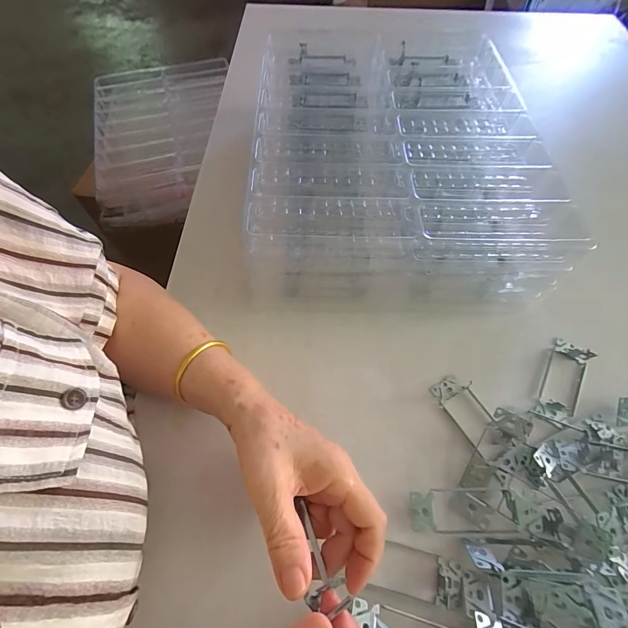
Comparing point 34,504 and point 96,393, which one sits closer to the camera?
point 34,504

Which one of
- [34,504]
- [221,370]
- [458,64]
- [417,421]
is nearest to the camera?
[34,504]

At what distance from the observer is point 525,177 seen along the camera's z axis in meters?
0.372

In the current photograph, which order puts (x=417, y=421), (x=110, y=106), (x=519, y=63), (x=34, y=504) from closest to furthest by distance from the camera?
1. (x=34, y=504)
2. (x=417, y=421)
3. (x=519, y=63)
4. (x=110, y=106)

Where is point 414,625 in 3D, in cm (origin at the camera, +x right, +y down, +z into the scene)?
(8.1, 25.0, 26.6)

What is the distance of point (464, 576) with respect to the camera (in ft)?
0.923

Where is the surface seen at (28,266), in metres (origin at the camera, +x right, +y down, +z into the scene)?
(-0.193, -0.032, 0.225)

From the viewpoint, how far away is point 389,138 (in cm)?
39.9

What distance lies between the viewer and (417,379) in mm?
365

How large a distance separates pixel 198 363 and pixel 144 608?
203 mm

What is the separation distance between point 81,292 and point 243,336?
0.169 m

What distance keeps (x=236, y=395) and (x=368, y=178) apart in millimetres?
279

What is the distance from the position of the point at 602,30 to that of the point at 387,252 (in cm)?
78.4

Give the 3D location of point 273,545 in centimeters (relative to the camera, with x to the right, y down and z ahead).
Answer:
(-2.5, 14.5, 20.8)

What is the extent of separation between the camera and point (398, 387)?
0.362m

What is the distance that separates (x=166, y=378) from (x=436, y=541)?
28.4cm

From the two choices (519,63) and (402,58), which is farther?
(519,63)

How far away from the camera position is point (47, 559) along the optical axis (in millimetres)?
161

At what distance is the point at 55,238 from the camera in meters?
0.241

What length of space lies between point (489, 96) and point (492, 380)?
37.6cm

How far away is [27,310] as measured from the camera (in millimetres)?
204

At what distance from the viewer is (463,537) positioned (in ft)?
0.966

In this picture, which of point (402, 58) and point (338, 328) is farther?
point (402, 58)
